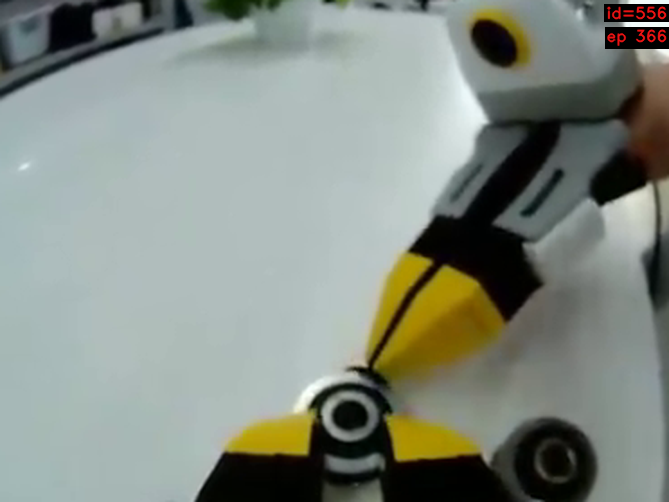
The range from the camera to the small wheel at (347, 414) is 126mm.
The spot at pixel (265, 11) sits 645mm from the camera.
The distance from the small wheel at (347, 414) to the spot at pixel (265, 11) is 757mm.
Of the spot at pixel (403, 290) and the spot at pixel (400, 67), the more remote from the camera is the spot at pixel (400, 67).
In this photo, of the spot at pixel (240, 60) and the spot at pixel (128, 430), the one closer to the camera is the spot at pixel (128, 430).
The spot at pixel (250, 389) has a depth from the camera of 154mm.
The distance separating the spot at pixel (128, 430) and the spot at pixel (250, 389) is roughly 59mm.
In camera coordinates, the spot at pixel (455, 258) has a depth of 131mm.
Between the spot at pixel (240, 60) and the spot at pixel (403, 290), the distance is 609mm.
